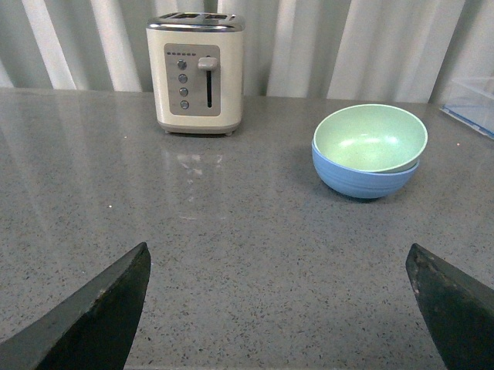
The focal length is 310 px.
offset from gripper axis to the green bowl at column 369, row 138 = right 16.8 cm / down 8.7 cm
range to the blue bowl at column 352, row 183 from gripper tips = 28.4 cm
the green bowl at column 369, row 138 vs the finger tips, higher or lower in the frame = higher
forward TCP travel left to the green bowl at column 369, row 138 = 34.1 cm
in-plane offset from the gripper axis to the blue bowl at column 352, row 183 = right 11.5 cm / down 10.4 cm
